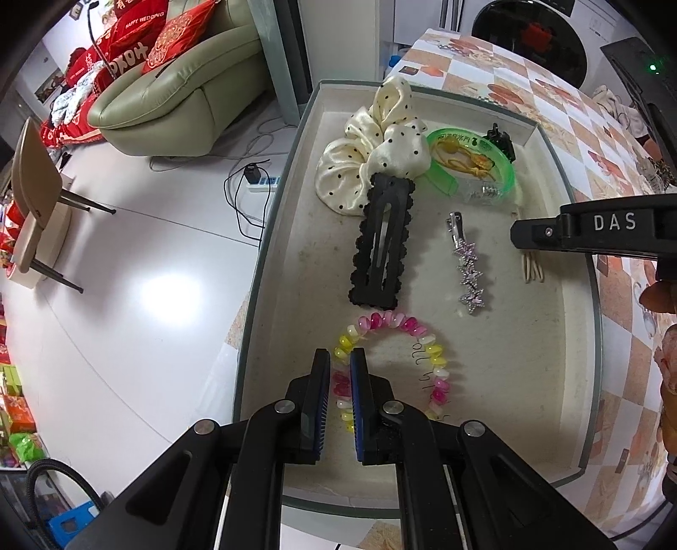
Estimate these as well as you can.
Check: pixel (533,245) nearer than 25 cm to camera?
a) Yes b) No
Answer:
a
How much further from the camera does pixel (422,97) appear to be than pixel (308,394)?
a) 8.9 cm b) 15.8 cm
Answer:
a
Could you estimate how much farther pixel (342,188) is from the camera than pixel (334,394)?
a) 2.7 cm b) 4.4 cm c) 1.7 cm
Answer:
a
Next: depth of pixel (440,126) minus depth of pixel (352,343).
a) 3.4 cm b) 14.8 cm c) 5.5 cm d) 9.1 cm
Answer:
c
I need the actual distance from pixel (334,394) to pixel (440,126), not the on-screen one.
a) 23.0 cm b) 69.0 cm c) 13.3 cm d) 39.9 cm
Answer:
a
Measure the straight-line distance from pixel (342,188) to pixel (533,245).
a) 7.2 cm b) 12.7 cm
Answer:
b
